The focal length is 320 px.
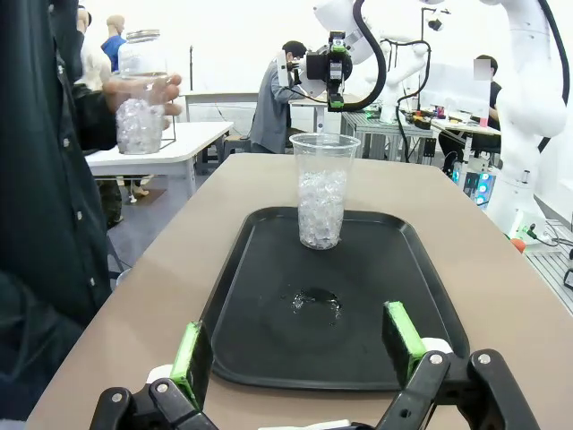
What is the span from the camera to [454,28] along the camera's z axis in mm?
2609

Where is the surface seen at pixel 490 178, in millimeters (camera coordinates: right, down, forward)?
(1768, -363, 2436)

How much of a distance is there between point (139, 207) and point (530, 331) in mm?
2929

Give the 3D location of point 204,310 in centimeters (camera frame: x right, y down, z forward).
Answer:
(-8.3, 9.1, 31.2)

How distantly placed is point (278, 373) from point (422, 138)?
2370mm

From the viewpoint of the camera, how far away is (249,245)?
0.455 meters

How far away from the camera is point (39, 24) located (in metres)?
0.246

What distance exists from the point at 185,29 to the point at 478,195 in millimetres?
3537

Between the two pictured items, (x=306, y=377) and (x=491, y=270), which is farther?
(x=491, y=270)

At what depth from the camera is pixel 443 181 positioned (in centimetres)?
74.1

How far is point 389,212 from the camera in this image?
566 millimetres

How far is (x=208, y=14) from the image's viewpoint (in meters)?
3.066

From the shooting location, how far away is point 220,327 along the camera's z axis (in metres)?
0.312

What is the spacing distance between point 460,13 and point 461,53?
445 mm

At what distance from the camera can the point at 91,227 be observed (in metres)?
0.388

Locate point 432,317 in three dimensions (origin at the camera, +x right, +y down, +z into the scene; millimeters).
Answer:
(161, 108, 324)

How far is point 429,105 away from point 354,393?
8.415 ft

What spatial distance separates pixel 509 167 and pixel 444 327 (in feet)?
1.869

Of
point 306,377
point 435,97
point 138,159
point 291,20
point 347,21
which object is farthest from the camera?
point 291,20

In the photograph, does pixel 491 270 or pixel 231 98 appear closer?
pixel 491 270

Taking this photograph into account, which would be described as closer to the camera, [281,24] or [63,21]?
[63,21]

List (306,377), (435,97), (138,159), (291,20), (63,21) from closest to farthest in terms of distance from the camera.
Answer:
(306,377) → (63,21) → (138,159) → (435,97) → (291,20)

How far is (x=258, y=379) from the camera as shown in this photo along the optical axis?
0.829ft
